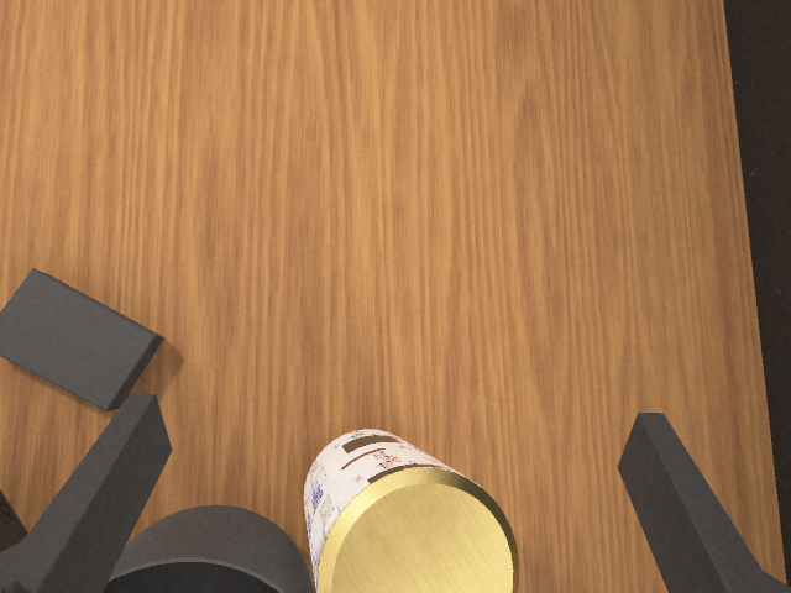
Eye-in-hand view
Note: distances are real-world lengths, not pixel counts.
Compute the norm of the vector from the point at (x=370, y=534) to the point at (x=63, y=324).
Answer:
7.0 inches
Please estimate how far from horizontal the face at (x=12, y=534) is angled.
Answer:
90°
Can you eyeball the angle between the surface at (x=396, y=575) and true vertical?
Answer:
90°
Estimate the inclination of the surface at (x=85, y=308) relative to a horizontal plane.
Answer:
1°
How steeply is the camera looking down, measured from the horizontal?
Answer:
76°
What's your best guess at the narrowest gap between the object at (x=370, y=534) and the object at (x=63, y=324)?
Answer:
3.8 inches
